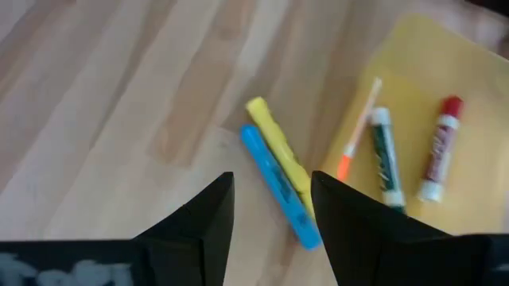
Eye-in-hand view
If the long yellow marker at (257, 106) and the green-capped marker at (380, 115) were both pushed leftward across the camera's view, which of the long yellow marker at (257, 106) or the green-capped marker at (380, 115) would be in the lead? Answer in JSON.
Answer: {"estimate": "the long yellow marker"}
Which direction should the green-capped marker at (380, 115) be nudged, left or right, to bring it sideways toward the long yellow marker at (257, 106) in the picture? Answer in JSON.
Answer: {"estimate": "left"}
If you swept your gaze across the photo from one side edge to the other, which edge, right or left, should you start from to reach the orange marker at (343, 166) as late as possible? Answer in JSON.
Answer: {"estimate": "left"}
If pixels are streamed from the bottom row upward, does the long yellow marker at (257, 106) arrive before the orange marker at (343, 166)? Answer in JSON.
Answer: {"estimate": "no"}
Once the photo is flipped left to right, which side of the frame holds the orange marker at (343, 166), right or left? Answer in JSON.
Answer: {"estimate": "left"}
